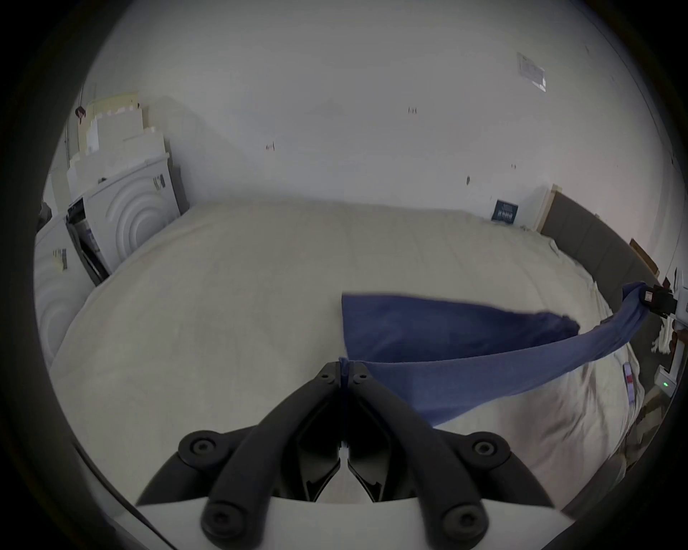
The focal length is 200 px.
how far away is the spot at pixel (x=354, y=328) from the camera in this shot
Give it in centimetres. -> Maybe 34.7 centimetres.
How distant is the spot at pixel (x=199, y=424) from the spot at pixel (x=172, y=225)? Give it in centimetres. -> My estimate is 86.4 centimetres.
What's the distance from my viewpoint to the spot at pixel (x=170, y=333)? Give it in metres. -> That's 0.300 metres.
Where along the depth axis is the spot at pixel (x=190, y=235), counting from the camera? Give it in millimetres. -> Estimated at 599 millimetres.
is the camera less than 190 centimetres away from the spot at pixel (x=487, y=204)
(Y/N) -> Y
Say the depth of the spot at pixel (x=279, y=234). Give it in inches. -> 24.1 inches.
